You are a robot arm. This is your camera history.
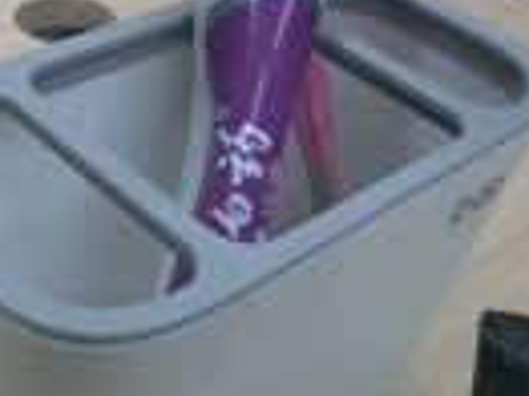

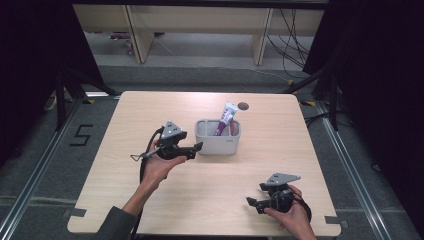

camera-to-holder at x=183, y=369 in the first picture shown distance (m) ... 0.146
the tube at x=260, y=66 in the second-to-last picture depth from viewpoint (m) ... 0.192
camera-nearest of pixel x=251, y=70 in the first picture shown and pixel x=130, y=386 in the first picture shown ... pixel x=130, y=386 in the first picture shown
